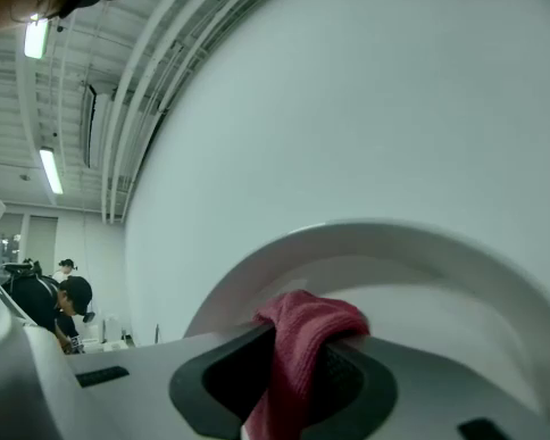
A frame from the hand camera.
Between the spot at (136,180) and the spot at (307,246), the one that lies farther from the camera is the spot at (136,180).
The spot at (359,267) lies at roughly 99 millimeters from the camera.
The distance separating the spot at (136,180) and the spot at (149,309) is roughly 1714 millimeters.
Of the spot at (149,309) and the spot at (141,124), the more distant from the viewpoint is the spot at (141,124).
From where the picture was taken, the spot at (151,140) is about 1534 millimeters away.
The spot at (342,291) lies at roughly 106 millimeters from the camera.
